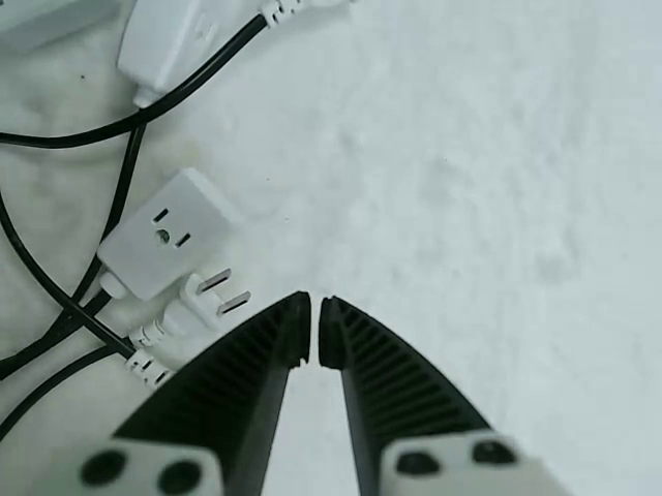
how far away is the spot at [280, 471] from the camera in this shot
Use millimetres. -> 201 mm
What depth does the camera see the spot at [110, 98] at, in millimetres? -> 188 mm
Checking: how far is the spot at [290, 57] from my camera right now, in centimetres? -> 19 cm
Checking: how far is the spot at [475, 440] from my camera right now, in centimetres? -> 8 cm
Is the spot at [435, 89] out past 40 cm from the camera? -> No
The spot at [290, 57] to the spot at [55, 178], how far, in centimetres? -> 11 cm
